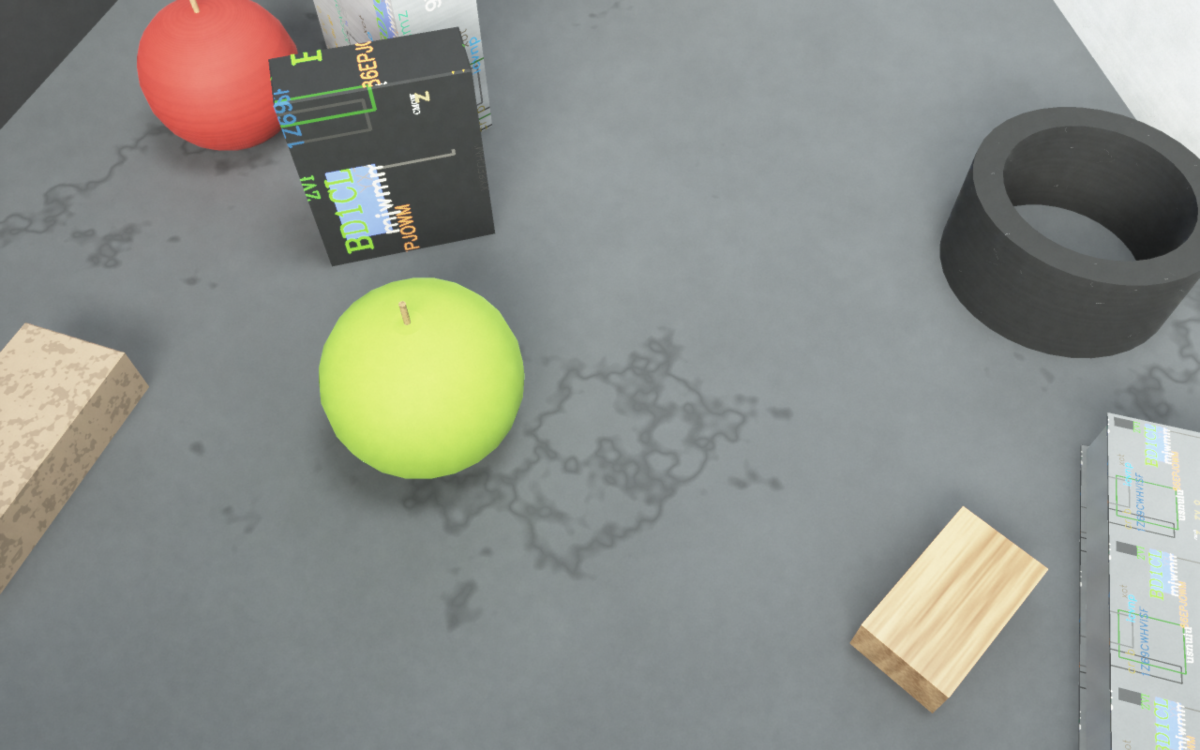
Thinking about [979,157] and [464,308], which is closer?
[464,308]

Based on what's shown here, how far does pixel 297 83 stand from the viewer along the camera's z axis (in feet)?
1.192

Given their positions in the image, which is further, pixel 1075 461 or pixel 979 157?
pixel 979 157

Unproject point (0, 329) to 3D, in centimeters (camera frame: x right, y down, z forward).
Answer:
(-25.9, -2.0, 41.6)

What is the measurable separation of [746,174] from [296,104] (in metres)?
0.212

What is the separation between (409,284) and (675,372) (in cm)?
11.8

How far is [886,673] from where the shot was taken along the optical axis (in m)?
0.330

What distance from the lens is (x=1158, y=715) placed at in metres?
0.298

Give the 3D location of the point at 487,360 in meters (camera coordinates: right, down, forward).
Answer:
(-0.039, -0.005, 0.334)

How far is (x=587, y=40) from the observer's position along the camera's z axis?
0.522m

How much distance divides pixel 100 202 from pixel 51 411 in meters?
0.139

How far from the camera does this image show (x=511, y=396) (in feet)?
1.131

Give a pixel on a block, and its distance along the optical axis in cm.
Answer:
(948, 608), 32.4 cm

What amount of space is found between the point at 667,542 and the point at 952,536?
10.1 cm

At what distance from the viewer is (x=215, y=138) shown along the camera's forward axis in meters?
0.445

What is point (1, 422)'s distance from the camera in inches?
14.14

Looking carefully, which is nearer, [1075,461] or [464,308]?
[464,308]

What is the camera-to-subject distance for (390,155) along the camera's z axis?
15.37 inches
